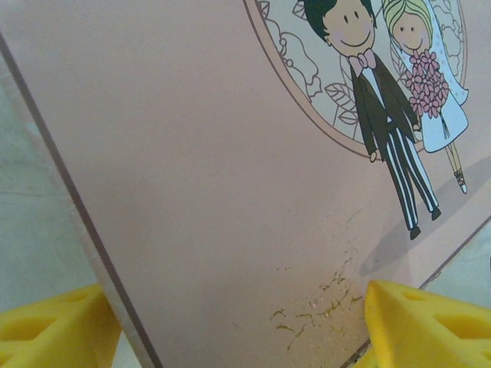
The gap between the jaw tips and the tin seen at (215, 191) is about 3.7cm.
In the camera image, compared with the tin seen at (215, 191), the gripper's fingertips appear lower.
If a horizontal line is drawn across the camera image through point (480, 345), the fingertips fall above it.
